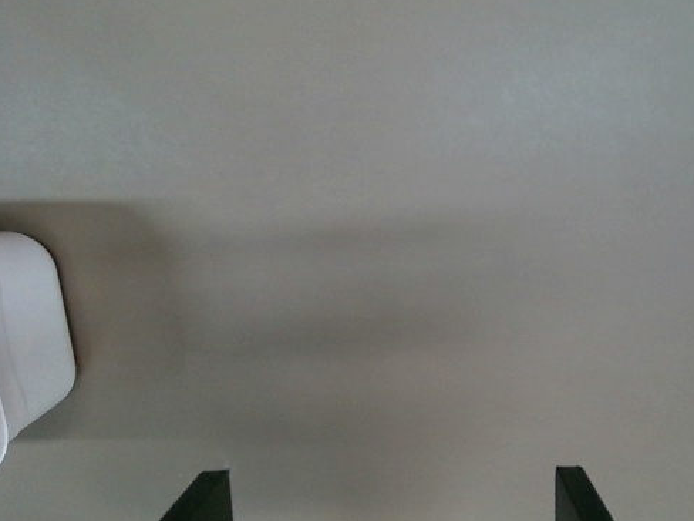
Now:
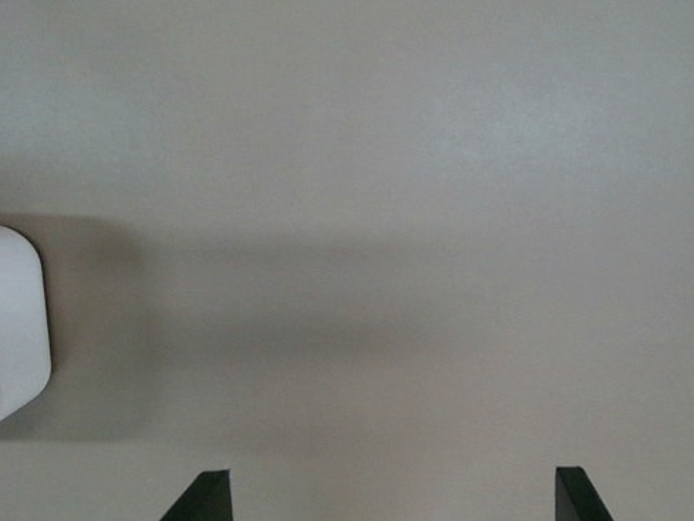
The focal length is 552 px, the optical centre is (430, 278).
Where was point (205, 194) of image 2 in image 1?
[209, 185]
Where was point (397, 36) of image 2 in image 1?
[392, 2]
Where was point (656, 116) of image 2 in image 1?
[678, 64]
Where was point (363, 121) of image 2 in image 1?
[363, 97]
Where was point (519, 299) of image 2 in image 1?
[540, 273]
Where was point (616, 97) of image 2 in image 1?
[633, 48]
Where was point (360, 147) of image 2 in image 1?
[362, 124]
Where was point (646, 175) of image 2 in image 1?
[670, 131]
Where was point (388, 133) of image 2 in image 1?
[390, 107]
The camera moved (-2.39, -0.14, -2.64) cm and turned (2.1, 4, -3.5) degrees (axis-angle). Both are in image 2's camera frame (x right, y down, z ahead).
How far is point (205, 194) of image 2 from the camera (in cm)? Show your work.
In image 1: (209, 185)
Lens distortion: small
Corrected for the turn = (209, 185) rotated by (-2.1, -4, 3.5) degrees = (170, 188)
Disparity in x = 170 - 205 = -35 px
Pixels from centre = 170 - 430 = -260 px
Depth = (focal length × move right - pixels from centre × move ahead) / disparity = (552 × (-2.39) - (-260) × (-2.64)) / (-35) = (-1319.28 - 686.4) / (-35) = -2005.68 / (-35) = 57.3 cm
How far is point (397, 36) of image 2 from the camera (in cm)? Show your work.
In image 1: (392, 2)
Lens distortion: small
Corrected for the turn = (392, 2) rotated by (-2.1, -4, 3.5) degrees = (370, 22)
Disparity in x = 370 - 397 = -27 px
Pixels from centre = 370 - 430 = -60 px
Depth = (focal length × move right - pixels from centre × move ahead) / disparity = (552 × (-2.39) - (-60) × (-2.64)) / (-27) = (-1319.28 - 158.4) / (-27) = -1477.68 / (-27) = 54.7 cm
